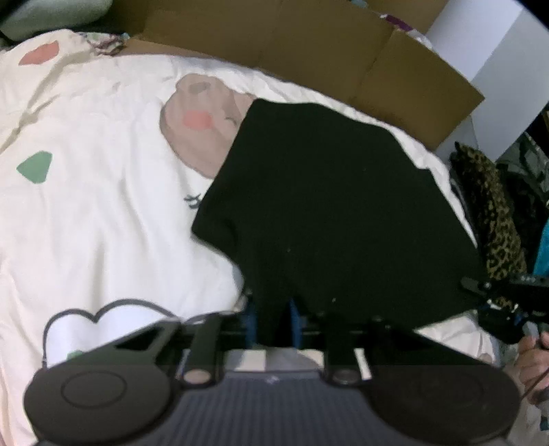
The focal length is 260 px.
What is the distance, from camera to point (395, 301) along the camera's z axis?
0.668ft

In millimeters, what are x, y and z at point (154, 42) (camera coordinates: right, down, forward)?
(-269, -450, 391)

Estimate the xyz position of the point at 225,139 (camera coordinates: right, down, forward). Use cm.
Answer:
(-4.9, -10.5, 24.5)

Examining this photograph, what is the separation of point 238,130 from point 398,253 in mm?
208

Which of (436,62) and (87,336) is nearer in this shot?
(87,336)

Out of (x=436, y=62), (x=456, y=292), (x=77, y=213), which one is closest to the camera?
(x=77, y=213)

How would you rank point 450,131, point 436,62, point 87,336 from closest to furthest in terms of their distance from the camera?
point 87,336
point 436,62
point 450,131

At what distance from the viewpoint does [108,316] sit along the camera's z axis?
12.9 cm

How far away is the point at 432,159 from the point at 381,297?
1.367 ft

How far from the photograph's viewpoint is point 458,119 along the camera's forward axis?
0.388m

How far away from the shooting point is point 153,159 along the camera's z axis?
0.664 feet

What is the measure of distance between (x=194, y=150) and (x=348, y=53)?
380 mm

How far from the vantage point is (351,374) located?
0.191ft

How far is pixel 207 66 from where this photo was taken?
1.012 ft

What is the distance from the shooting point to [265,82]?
349 mm

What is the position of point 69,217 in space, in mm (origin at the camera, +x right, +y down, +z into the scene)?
(-157, -18, 148)

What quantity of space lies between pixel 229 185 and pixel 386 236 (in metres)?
0.160

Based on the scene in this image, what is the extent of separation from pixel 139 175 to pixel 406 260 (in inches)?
10.43

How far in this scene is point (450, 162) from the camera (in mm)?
462

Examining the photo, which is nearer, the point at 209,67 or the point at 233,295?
the point at 233,295

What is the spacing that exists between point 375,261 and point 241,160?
6.01 inches

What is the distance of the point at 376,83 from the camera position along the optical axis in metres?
0.402
